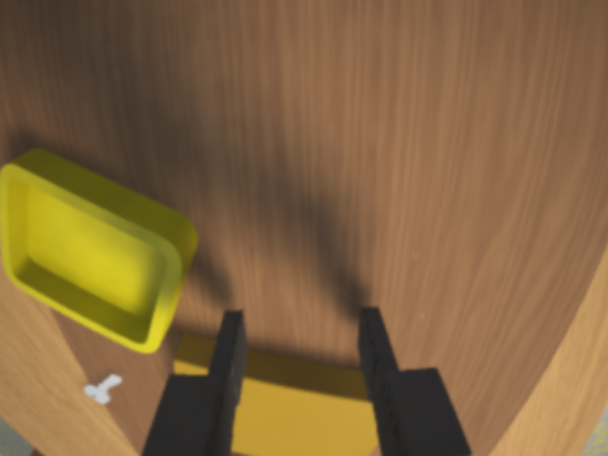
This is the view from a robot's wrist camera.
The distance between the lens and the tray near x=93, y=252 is 17 centimetres.
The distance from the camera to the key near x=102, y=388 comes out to 23 centimetres.
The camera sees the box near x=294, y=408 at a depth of 18 centimetres.
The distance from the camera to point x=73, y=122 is 14 centimetres.
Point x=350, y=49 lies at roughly 12 centimetres from the camera.
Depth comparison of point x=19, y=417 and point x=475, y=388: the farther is point x=19, y=417.
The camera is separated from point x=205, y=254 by 16 centimetres.
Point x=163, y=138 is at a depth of 14 centimetres.
